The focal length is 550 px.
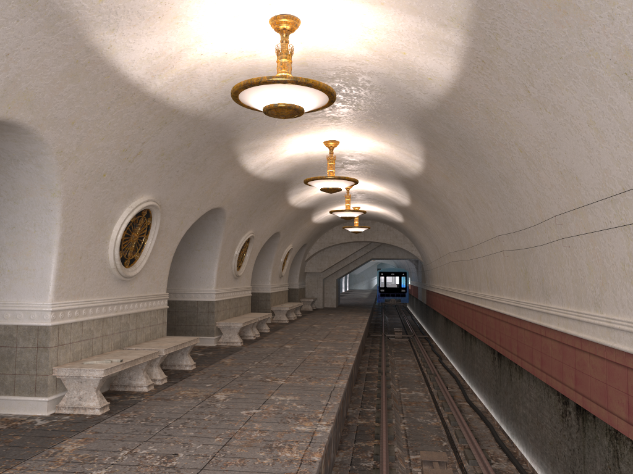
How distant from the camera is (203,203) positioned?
9.74 m

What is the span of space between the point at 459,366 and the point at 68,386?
10.9 meters

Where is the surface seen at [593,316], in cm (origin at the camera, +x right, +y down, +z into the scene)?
(252, 73, 498)

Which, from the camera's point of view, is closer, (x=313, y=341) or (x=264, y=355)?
(x=264, y=355)

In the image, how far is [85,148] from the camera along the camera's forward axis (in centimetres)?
578

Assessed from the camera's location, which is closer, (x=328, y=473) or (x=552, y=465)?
(x=328, y=473)

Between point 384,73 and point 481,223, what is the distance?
383 cm

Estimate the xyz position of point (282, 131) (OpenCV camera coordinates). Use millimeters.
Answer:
(-560, -1731, 8950)

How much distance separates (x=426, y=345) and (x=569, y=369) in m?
14.9

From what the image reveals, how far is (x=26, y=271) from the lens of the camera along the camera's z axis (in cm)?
615

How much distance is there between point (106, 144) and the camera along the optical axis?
6055 mm

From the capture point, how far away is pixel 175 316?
12.1m

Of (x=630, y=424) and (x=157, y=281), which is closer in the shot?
(x=630, y=424)

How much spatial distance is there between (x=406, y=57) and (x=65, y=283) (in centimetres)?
456

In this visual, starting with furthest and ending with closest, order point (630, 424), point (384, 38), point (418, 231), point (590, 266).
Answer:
point (418, 231)
point (384, 38)
point (590, 266)
point (630, 424)

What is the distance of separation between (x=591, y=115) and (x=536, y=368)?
13.2ft

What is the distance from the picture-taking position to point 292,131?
30.0ft

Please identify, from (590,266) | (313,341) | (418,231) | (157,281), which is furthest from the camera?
(418,231)

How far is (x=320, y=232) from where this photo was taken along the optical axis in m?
23.3

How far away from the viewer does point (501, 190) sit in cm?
706

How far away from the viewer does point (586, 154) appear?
431 cm

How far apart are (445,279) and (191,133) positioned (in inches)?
446

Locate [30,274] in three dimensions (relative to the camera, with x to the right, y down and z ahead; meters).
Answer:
(-3.20, 0.43, 6.14)
